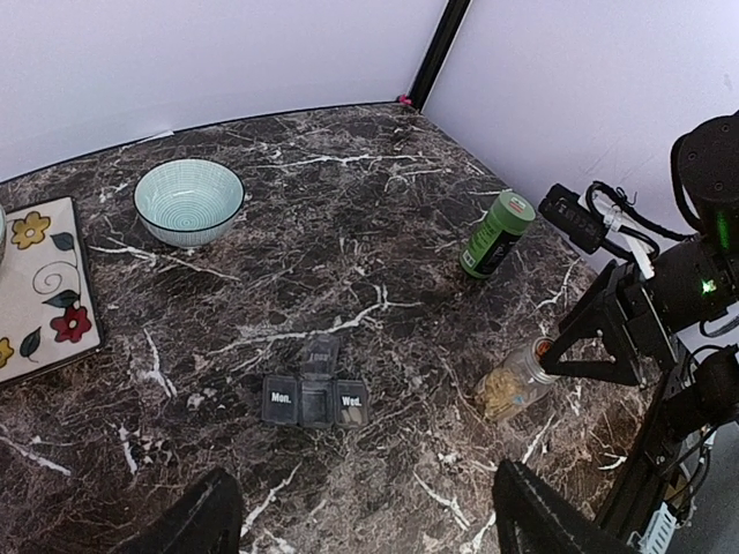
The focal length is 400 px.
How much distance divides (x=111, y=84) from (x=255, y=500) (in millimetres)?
510

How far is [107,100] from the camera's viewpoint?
0.419 meters

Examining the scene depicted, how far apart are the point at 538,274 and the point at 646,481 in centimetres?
32.6

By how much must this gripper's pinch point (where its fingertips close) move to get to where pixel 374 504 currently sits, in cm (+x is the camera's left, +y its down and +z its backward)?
(-1.0, 12.6, -18.9)

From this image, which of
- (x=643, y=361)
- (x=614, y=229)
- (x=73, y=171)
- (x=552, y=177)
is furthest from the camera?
(x=552, y=177)

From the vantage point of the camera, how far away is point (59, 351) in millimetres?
260

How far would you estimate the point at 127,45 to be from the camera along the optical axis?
1.254ft

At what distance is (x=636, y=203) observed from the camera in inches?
21.86

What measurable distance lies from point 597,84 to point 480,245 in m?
0.399

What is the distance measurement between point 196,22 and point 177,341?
16.25 inches

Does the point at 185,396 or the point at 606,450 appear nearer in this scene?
the point at 185,396

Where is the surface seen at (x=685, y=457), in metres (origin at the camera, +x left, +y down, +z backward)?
(-0.449, 0.246, -0.377)

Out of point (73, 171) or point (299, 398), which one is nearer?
point (299, 398)

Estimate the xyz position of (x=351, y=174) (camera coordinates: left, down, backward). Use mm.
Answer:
(11, -147, -548)

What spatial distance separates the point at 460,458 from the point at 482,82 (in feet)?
2.275

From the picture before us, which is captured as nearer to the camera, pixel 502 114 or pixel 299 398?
pixel 299 398

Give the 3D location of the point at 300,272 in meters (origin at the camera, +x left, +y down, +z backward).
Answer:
(0.061, -0.006, -0.410)

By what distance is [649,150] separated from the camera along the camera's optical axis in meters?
0.507

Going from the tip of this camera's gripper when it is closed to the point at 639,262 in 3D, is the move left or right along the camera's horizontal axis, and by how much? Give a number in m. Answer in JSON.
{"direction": "right", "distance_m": 0.187}

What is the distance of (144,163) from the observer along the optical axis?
0.446 metres

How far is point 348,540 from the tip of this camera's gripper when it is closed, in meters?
0.220

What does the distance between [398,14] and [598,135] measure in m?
0.419

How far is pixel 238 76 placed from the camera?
531mm

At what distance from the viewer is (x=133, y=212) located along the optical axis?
1.288 ft

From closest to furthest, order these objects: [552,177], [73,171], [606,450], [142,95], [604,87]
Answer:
[606,450] < [73,171] < [142,95] < [604,87] < [552,177]

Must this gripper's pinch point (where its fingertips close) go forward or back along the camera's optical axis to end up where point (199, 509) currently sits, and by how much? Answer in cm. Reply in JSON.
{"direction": "back", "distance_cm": 2.4}

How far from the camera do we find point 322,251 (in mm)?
438
